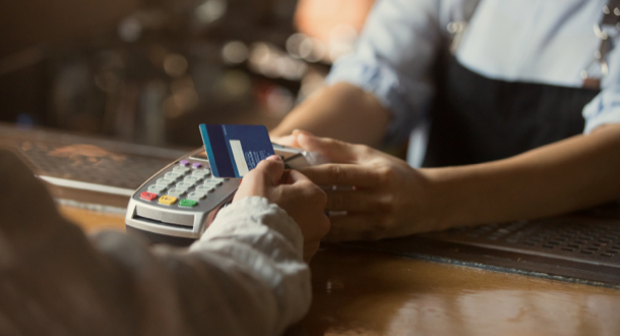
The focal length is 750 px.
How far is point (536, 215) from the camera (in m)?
0.949
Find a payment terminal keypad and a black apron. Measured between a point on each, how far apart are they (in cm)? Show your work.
Payment terminal keypad: at (183, 185), depth ≈ 75.7 cm
Black apron: at (498, 117), depth ≈ 122.7 cm
Difference in the image plane ≈ 45.0 cm
Depth difference = 122.7 - 75.7 = 47.0 cm
Straight-line distance = √(difference in the image plane² + depth difference²) = √(45.0² + 47.0²) = 65.1 cm
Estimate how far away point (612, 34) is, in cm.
106.7
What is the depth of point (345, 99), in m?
1.156
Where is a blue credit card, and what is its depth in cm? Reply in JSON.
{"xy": [235, 148], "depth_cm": 75.3}
